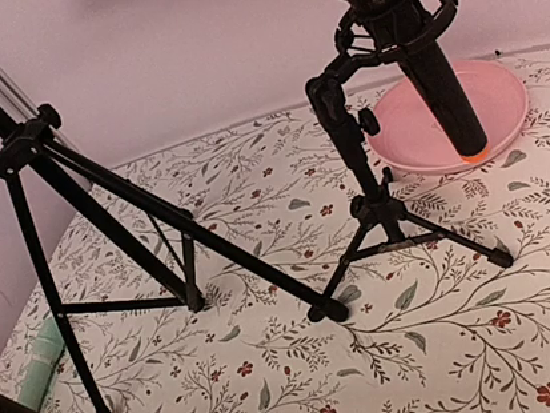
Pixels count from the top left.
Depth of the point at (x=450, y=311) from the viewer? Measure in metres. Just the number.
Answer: 0.356
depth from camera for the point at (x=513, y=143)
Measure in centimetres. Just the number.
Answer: 43.8
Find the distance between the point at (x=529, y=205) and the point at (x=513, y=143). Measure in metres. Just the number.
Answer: 0.090
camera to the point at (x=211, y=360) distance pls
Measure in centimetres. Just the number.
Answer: 45.4
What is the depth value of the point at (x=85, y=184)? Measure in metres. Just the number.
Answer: 0.969
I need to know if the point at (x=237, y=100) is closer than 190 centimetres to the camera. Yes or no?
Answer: Yes.
